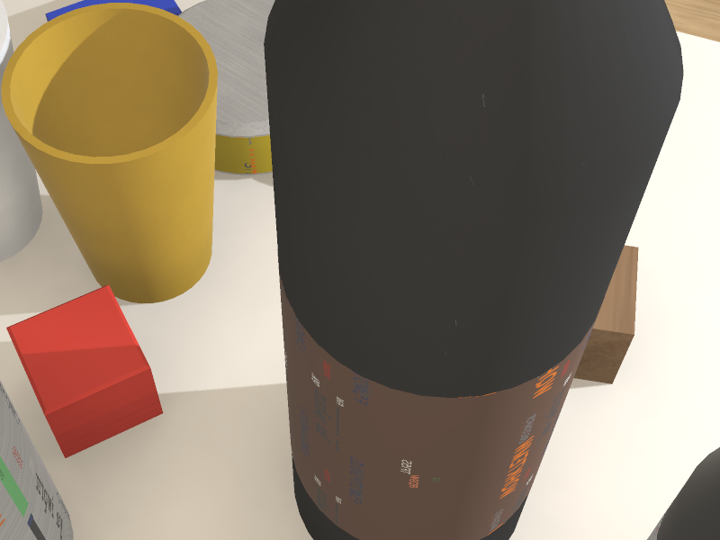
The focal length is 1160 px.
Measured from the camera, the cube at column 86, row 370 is 41.5 cm away.
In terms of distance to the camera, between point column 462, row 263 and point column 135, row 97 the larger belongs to point column 135, row 97.
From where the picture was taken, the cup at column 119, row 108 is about 45.6 cm away.
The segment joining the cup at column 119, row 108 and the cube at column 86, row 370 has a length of 10.8 cm.
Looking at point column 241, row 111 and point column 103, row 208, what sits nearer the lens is point column 103, row 208.
